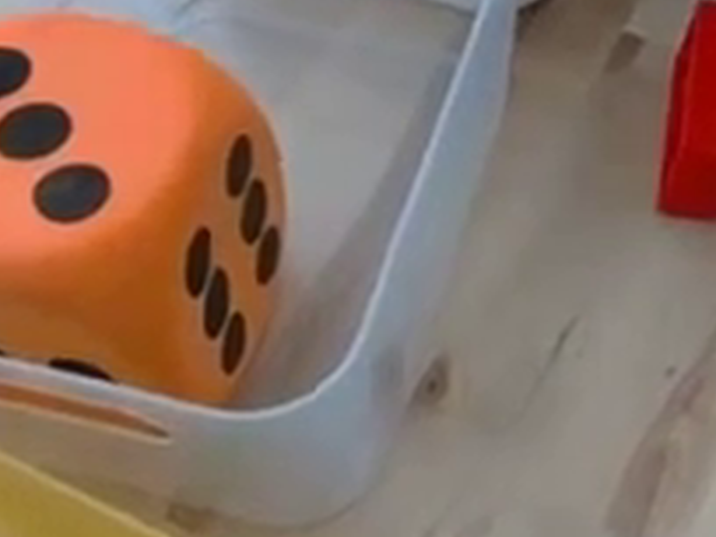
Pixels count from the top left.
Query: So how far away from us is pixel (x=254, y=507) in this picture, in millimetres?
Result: 299 millimetres
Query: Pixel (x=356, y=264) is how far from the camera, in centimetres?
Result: 35.7 centimetres
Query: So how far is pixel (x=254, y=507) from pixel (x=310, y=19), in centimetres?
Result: 19.0 centimetres
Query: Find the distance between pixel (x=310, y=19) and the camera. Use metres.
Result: 0.417 metres
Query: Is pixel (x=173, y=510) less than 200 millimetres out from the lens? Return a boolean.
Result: false
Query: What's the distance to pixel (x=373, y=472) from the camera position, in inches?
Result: 12.0 inches
